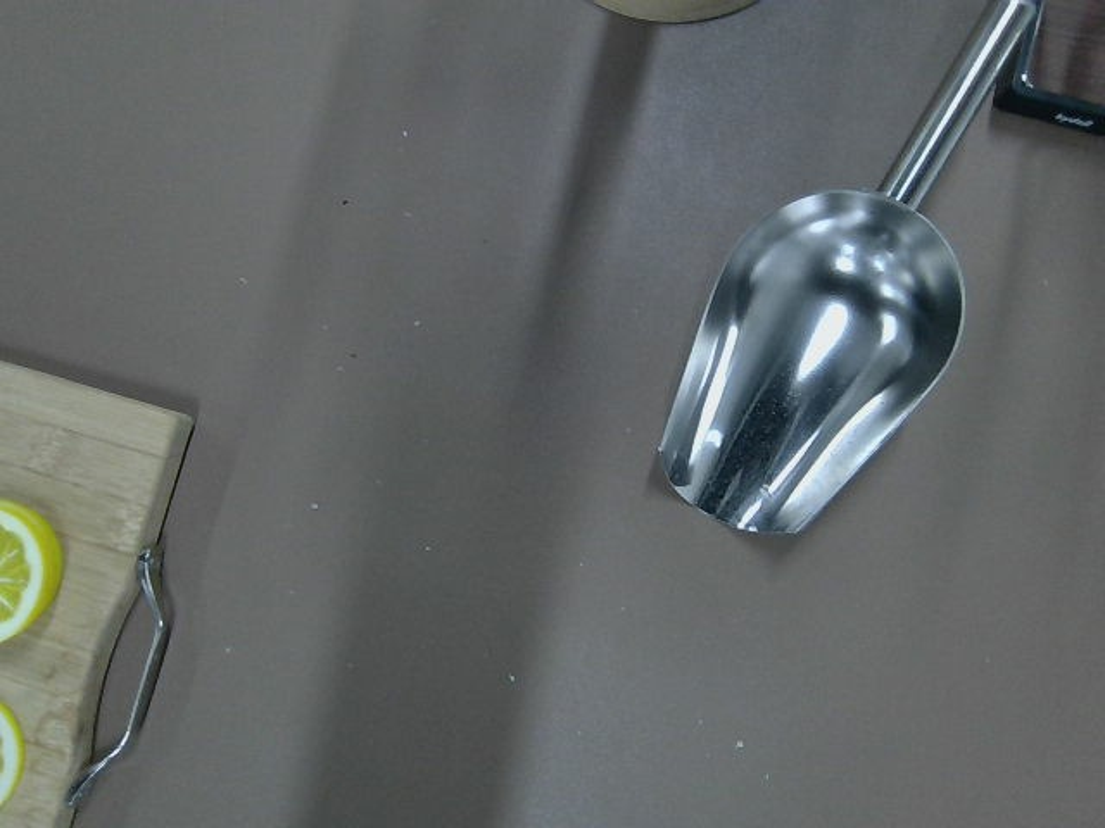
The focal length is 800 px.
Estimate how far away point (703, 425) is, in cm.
34.4
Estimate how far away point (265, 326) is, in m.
0.38
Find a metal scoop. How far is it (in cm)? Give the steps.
Pixel: (812, 382)
Opposite edges: (800, 200), (960, 334)
Size in pixels = √((960 - 800)² + (334 - 200)²) = 209 px
True size ≈ 8.4 cm
Distance from the camera = focal length · true size / size in pixels = 800 · 8.4 / 209 = 32.2 cm
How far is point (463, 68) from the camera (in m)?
0.38
